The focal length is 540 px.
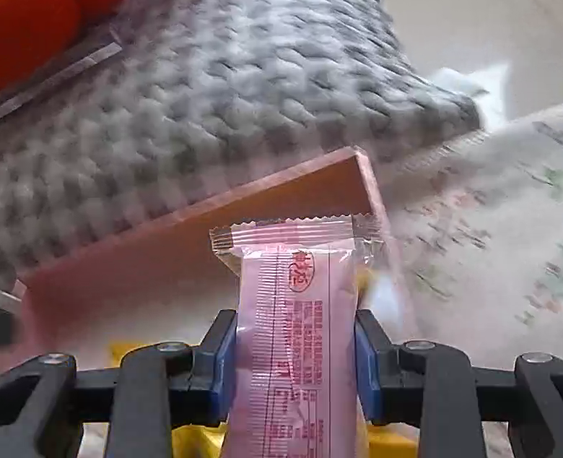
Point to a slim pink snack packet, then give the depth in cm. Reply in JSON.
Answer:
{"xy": [296, 344], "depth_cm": 12.2}

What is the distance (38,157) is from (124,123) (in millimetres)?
82

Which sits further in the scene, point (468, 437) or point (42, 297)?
point (42, 297)

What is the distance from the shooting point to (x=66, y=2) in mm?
376

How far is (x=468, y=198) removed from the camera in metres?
0.29

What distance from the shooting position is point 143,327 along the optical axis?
324 mm

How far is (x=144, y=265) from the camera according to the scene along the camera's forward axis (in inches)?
13.04

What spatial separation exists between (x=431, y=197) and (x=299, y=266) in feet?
0.63

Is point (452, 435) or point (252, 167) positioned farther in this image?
point (252, 167)

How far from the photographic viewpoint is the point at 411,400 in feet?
0.30

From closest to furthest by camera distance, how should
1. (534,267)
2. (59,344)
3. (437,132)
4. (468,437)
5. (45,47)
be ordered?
(468,437), (534,267), (437,132), (59,344), (45,47)

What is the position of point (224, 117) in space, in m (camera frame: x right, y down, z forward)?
(-0.036, -0.069, 0.329)

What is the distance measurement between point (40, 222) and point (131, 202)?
3.15 inches

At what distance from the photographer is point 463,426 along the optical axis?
0.07 meters

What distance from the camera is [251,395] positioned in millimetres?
117

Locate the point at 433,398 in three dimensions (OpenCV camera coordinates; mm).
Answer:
(23, 26, 78)

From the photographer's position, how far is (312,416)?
11.3 centimetres

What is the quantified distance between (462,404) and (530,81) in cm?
83.3
